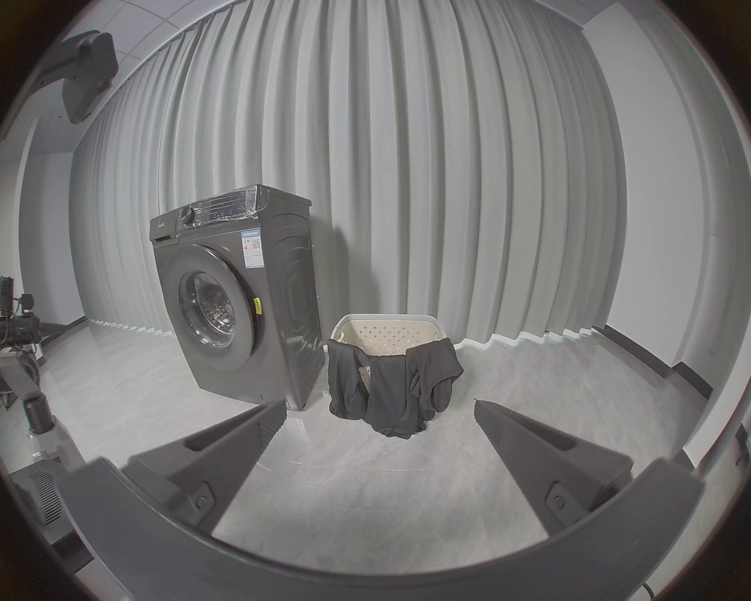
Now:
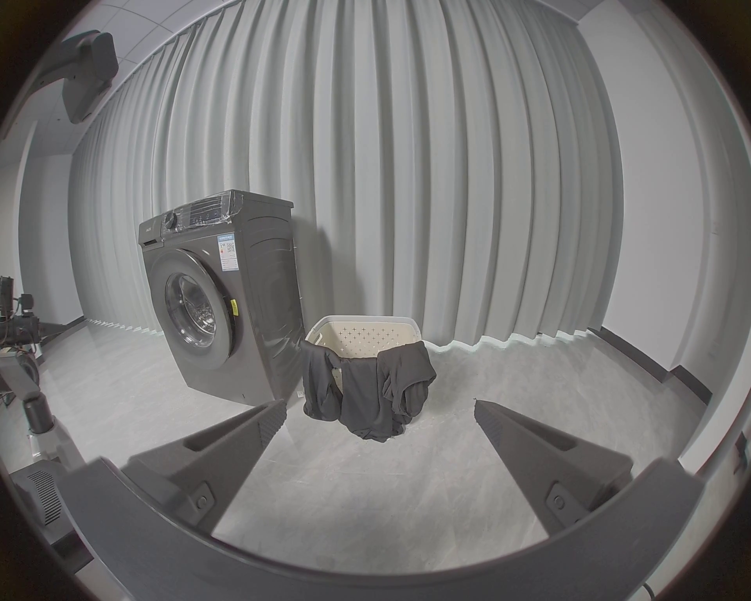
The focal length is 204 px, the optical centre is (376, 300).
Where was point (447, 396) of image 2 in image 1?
[464, 393]
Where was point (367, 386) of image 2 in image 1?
[395, 383]
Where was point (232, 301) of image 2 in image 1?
[256, 299]
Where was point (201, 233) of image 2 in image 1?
[222, 228]
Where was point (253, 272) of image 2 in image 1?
[277, 269]
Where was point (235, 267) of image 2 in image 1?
[260, 263]
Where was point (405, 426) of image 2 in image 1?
[427, 423]
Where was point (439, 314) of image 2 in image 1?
[452, 313]
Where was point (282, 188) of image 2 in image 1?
[297, 188]
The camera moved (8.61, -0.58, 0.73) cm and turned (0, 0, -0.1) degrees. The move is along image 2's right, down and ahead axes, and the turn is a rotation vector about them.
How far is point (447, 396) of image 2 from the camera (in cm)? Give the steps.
Match in image 1: (464, 393)
Lens distortion: too large to triangulate
Depth by eye ≈ 82.1 cm
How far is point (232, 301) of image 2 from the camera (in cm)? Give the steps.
Match in image 1: (256, 299)
Lens distortion: too large to triangulate
Depth by eye ≈ 56.7 cm
